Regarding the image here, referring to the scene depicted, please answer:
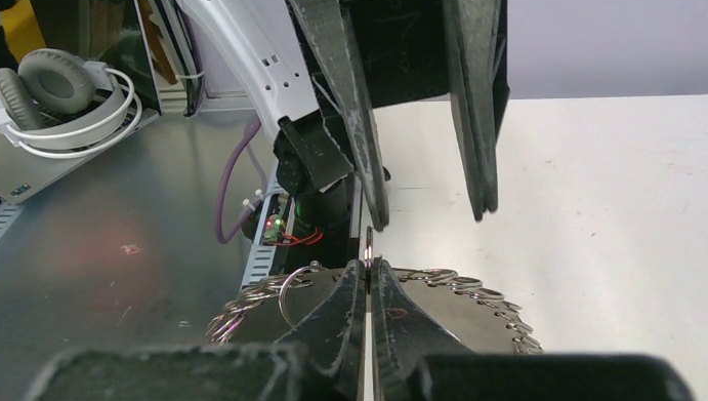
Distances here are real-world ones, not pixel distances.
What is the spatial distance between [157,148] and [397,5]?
60.7 cm

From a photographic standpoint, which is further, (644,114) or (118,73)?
(118,73)

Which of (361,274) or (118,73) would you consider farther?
(118,73)

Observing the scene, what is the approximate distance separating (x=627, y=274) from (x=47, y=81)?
86.4 cm

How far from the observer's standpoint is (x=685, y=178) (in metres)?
0.55

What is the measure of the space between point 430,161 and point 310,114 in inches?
8.99

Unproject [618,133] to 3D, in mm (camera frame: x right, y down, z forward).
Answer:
(385, -97, 627)

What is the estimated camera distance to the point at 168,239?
1.815 feet

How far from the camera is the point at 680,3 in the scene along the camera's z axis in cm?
62.2

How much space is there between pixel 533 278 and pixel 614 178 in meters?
0.21

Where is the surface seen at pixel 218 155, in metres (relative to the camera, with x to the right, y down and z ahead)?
(-0.200, -0.066, 0.670)

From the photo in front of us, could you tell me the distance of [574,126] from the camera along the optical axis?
25.45 inches

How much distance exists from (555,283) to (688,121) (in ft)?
1.28

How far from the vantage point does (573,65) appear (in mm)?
693

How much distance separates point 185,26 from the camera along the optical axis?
713 mm

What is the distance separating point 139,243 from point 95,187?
5.95 inches

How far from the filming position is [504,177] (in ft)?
1.90

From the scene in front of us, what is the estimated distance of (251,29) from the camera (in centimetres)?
44.0

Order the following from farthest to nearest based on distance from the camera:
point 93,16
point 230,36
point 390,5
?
point 93,16 > point 230,36 > point 390,5

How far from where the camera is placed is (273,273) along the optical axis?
1.619 ft

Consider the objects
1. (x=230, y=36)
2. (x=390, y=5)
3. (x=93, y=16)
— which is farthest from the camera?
(x=93, y=16)

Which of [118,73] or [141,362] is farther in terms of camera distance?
[118,73]

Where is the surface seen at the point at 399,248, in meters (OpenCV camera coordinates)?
(0.053, 0.056, 0.509)
